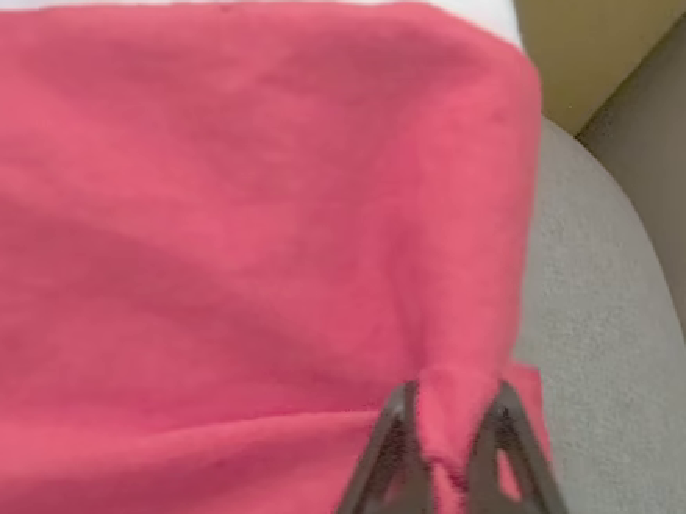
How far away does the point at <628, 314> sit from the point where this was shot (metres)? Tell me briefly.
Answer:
The camera sees the point at <628, 314> at a depth of 0.342 metres.
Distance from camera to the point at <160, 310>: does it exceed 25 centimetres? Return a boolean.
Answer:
false
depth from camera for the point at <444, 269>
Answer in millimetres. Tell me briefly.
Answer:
The estimated depth of the point at <444, 269> from the camera is 104 millimetres.
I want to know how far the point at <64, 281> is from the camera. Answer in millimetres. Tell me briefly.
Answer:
From where the picture was taken, the point at <64, 281> is about 126 millimetres away.
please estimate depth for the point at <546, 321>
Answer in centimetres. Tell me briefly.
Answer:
In this image, the depth of the point at <546, 321> is roughly 30.3 centimetres.
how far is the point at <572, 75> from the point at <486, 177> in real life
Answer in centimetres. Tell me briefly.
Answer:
Measured point to point, the point at <486, 177> and the point at <572, 75> are 39.5 centimetres apart.
